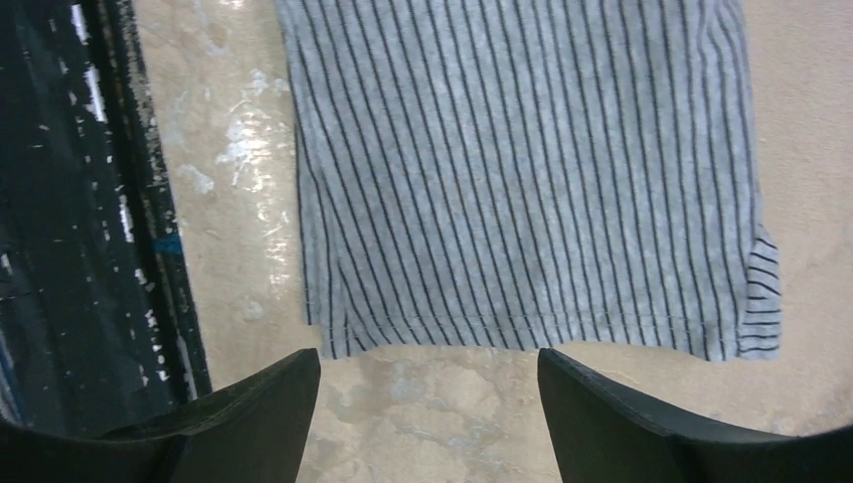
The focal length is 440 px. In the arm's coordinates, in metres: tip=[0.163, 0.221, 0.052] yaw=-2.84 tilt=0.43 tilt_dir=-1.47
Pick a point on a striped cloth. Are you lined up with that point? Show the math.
Striped cloth: at (531, 205)
Where the gripper would land: (417, 295)
Error right in the image ≈ 0.049 m
Error up in the image ≈ 0.039 m
Image right, in the arm's axes = (cos(yaw), sin(yaw)) = (cos(-2.84), sin(-2.84)) = (-0.955, -0.297)
Image up, in the arm's axes = (-sin(yaw), cos(yaw)) = (0.297, -0.955)
Move = error right · image right + error up · image up = 0.049 · (-0.955, -0.297) + 0.039 · (0.297, -0.955) = (-0.035, -0.052) m
Target = tip + move = (0.163, 0.221) + (-0.035, -0.052) = (0.128, 0.169) m
Length of the move = √((-0.035)² + (-0.052)²) = 0.063 m
Lined up (within 0.02 m)? 0.063 ≥ 0.02, so no
